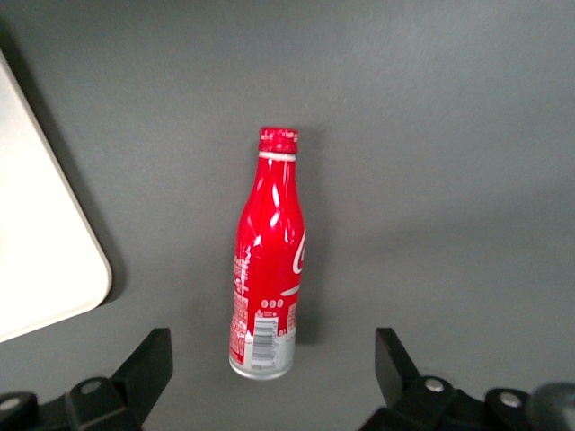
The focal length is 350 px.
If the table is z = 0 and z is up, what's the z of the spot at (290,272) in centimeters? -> 4.3
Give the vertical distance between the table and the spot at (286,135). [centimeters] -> 3.3
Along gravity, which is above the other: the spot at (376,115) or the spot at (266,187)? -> spot at (266,187)
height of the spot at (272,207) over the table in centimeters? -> 4.1
